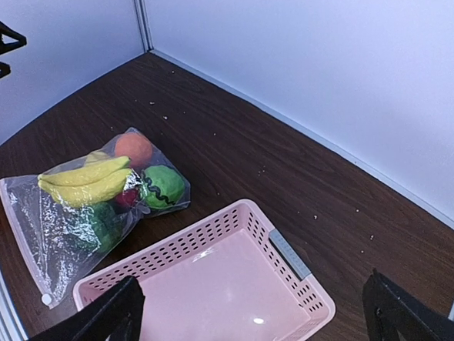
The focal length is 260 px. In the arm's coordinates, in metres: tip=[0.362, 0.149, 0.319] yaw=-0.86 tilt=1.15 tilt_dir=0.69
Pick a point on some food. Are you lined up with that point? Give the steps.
Food: at (163, 188)
Where the gripper would land if it went straight down: (244, 333)
Error right in the image ≈ -0.131 m
Error up in the image ≈ 0.206 m
Image right, in the arm's axes = (cos(yaw), sin(yaw)) = (cos(-0.86), sin(-0.86)) = (0.652, -0.758)
Image up, in the arm's axes = (-sin(yaw), cos(yaw)) = (0.758, 0.652)
Move = error right × image right + error up × image up = -0.131 × (0.652, -0.758) + 0.206 × (0.758, 0.652) = (0.071, 0.234) m
Goal = tip + move = (0.362, 0.149) + (0.071, 0.234) = (0.433, 0.383) m
Distance to move = √(0.071² + 0.234²) = 0.245 m
Lined up (within 0.02 m)? 0.245 ≥ 0.02, so no
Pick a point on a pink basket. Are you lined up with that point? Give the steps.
Pink basket: at (225, 279)
Where the gripper would land if it went straight down: (244, 333)
Error right in the image ≈ -0.030 m
Error up in the image ≈ 0.086 m
Image right, in the arm's axes = (cos(yaw), sin(yaw)) = (cos(-0.86), sin(-0.86)) = (0.652, -0.758)
Image up, in the arm's axes = (-sin(yaw), cos(yaw)) = (0.758, 0.652)
Move = error right × image right + error up × image up = -0.030 × (0.652, -0.758) + 0.086 × (0.758, 0.652) = (0.046, 0.079) m
Goal = tip + move = (0.362, 0.149) + (0.046, 0.079) = (0.408, 0.228) m
Distance to move = √(0.046² + 0.079²) = 0.091 m
Lined up (within 0.02 m)? 0.091 ≥ 0.02, so no
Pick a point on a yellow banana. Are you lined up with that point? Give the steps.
Yellow banana: at (88, 175)
Where the gripper would land if it went straight down: (244, 333)
Error right in the image ≈ -0.262 m
Error up in the image ≈ 0.206 m
Image right, in the arm's axes = (cos(yaw), sin(yaw)) = (cos(-0.86), sin(-0.86)) = (0.652, -0.758)
Image up, in the arm's axes = (-sin(yaw), cos(yaw)) = (0.758, 0.652)
Move = error right × image right + error up × image up = -0.262 × (0.652, -0.758) + 0.206 × (0.758, 0.652) = (-0.015, 0.333) m
Goal = tip + move = (0.362, 0.149) + (-0.015, 0.333) = (0.347, 0.482) m
Distance to move = √((-0.015)² + 0.333²) = 0.333 m
Lined up (within 0.02 m)? 0.333 ≥ 0.02, so no
